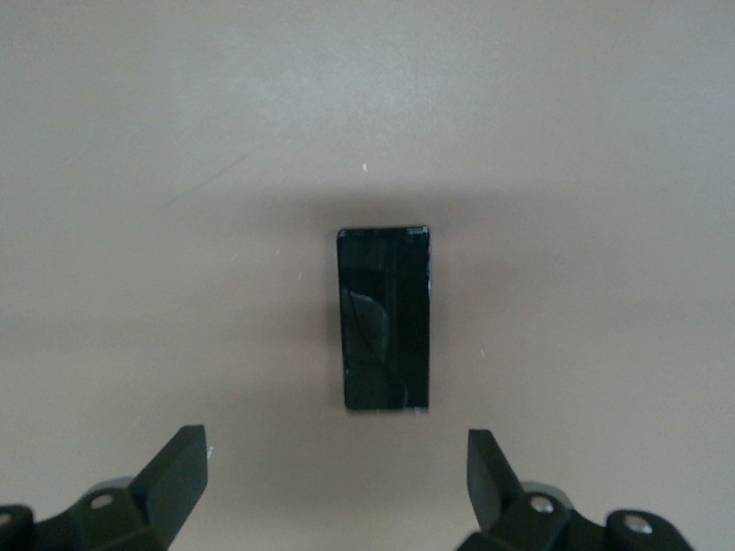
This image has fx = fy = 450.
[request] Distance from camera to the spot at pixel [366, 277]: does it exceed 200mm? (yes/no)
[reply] Yes.
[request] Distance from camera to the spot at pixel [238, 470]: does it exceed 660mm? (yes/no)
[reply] No.
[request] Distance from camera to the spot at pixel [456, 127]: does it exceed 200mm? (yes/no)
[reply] Yes.
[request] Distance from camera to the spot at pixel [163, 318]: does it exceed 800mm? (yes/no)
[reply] No.
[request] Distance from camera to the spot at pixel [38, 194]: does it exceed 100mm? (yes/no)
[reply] Yes.
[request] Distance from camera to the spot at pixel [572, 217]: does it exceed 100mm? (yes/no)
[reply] Yes.
